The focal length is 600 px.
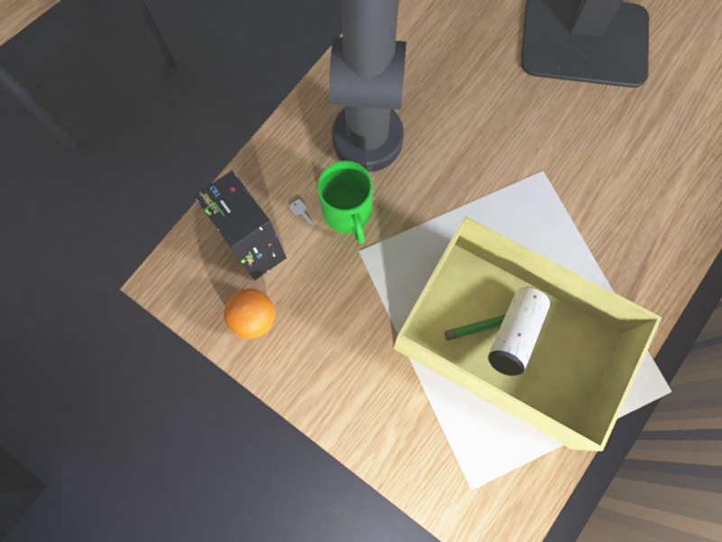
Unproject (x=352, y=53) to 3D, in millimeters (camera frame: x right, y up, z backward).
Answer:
(-11, 277, -771)

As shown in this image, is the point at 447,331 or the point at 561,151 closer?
the point at 447,331

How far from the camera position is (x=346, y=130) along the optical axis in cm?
99.8

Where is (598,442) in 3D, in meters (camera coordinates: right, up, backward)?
(0.312, -0.224, -0.793)

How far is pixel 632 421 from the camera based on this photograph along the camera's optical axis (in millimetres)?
1535

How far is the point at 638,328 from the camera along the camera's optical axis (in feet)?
2.877

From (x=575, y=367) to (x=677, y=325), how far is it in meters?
0.848

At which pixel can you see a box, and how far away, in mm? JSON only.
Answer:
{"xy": [242, 224], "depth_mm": 806}

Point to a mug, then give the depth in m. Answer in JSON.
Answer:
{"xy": [346, 194], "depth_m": 1.001}

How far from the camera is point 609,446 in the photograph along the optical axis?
4.984ft

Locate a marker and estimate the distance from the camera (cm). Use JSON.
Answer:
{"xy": [474, 328], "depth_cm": 92.3}

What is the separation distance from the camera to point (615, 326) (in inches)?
36.51

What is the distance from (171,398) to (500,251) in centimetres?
102.1

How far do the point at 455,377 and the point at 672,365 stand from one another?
980 millimetres

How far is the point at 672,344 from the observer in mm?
1586

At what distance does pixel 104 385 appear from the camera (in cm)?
157.0

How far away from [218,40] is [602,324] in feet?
4.746

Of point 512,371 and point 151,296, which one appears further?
point 151,296

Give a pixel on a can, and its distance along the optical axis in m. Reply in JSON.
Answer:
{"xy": [519, 331], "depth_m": 0.849}

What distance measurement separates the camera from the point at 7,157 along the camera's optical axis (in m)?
1.745

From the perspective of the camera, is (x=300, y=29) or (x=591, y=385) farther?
(x=300, y=29)
